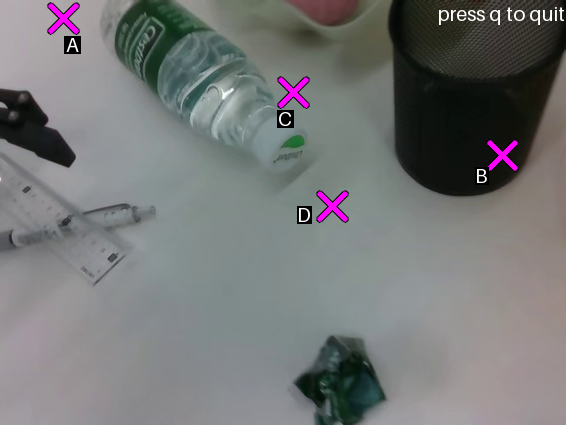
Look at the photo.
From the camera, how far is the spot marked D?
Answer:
Around 33.0 cm.
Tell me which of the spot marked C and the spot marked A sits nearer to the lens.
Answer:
The spot marked C, by the look of it.
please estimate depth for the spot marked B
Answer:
It's roughly 28.6 cm from the lens.
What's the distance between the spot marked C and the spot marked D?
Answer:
Roughly 9.8 cm in a straight line.
